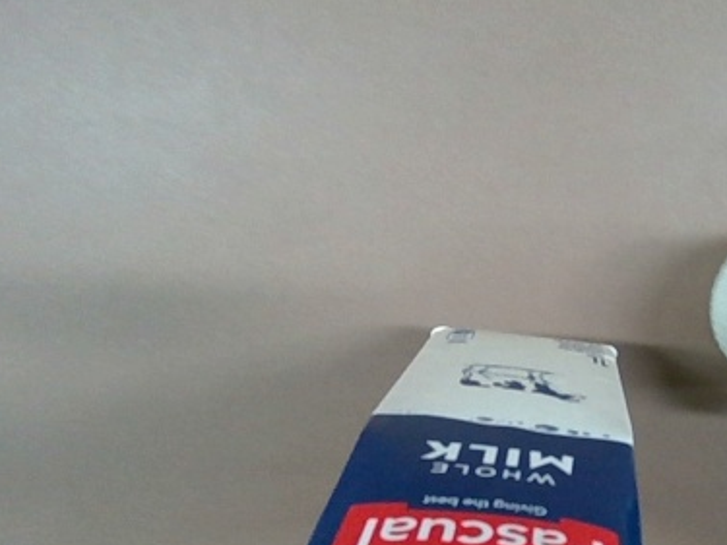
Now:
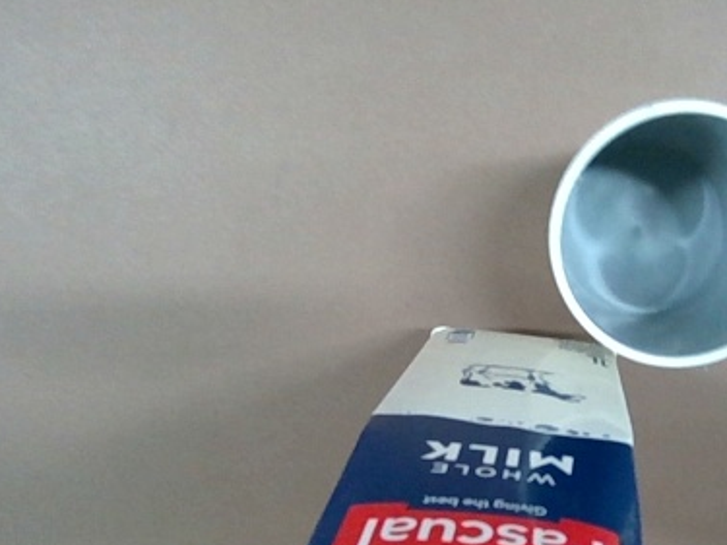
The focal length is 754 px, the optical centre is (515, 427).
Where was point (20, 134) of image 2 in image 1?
[234, 188]
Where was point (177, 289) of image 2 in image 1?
[359, 333]
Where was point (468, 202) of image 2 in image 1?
[636, 271]
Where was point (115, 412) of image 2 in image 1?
[289, 440]
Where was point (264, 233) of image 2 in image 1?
[446, 288]
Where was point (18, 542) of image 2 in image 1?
out of view
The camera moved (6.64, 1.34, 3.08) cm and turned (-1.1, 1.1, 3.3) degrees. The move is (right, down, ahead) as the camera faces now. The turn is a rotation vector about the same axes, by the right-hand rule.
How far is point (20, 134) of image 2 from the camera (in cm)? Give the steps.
Same point in image 1: (234, 188)
Lens distortion: small
Corrected for the turn = (234, 188) rotated by (1.1, -1.1, -3.3) degrees = (202, 187)
Parallax in x = 202 - 20 = 182 px
Pixels from centre = 202 - 515 = -313 px
Depth = (focal length * move right - pixels from centre * move ahead) / parallax = (754 * 6.64 - (-313) * 3.08) / 182 = (5006.56 - (-964.04)) / 182 = 5970.6 / 182 = 32.8 cm
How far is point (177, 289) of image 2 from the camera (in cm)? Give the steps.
Same point in image 1: (359, 333)
Lens distortion: small
Corrected for the turn = (359, 333) rotated by (1.1, -1.1, -3.3) degrees = (338, 327)
Parallax in x = 338 - 177 = 161 px
Pixels from centre = 338 - 515 = -177 px
Depth = (focal length * move right - pixels from centre * move ahead) / parallax = (754 * 6.64 - (-177) * 3.08) / 161 = (5006.56 - (-545.16)) / 161 = 5551.72 / 161 = 34.5 cm
